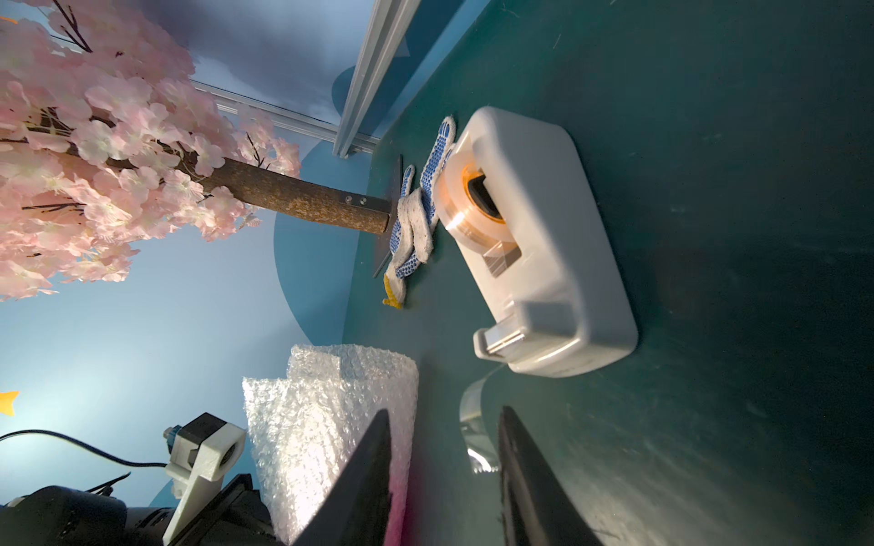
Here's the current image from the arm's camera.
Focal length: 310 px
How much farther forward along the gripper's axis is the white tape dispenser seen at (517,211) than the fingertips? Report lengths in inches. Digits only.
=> 2.3
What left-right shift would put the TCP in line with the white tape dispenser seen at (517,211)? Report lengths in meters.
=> right by 0.032
